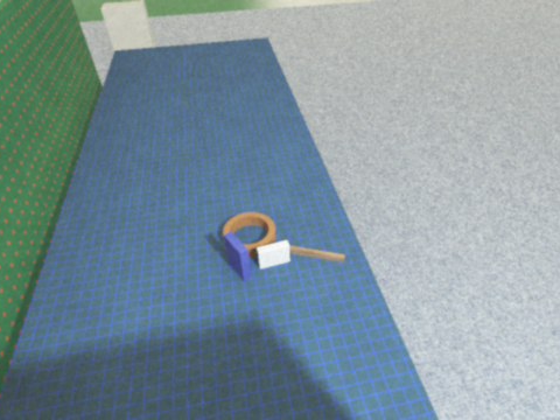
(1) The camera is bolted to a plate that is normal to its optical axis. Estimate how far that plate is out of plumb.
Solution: ~42°
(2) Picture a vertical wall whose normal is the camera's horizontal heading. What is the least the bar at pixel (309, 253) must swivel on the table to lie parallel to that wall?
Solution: ~15°
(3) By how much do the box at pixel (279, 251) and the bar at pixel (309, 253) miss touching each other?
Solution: ~0.8 centimetres
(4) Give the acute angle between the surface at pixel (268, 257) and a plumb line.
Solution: ~1°
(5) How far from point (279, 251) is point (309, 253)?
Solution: ~6.3 centimetres
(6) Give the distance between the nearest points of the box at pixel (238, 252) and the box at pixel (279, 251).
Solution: ~2.4 centimetres
